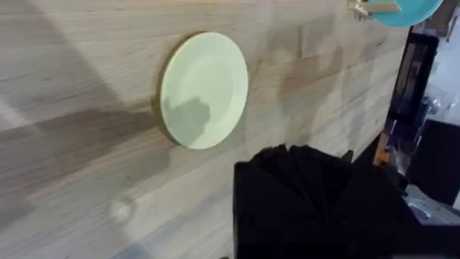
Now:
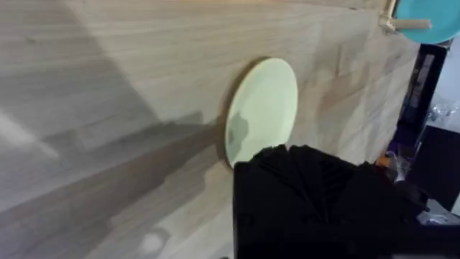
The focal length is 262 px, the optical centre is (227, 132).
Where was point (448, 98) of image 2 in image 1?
[447, 91]
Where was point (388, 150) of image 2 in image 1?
[388, 144]
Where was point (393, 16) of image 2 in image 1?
[365, 1]
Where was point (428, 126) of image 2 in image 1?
[427, 119]
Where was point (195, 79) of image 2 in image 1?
[120, 47]
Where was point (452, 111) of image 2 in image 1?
[452, 104]
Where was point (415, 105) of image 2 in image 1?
[409, 97]
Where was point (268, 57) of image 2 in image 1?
[206, 31]
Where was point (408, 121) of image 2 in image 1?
[401, 113]
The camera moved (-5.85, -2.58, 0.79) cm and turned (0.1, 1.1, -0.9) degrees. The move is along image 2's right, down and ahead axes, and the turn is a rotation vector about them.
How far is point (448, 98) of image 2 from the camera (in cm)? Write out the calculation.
In image 1: (447, 91)
Lens distortion: small
Without the rotation = (447, 91) rotated by (-0.1, -1.1, 0.9) degrees = (439, 95)
Shift in x = 439 − 448 = -9 px, too small to triangulate
Depth by eye ≈ 214.5 cm
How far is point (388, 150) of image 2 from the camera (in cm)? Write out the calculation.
In image 1: (388, 144)
Lens distortion: small
Without the rotation = (388, 144) rotated by (-0.1, -1.1, 0.9) degrees = (381, 147)
Shift in x = 381 − 388 = -7 px, too small to triangulate
Depth by eye ≈ 225.5 cm
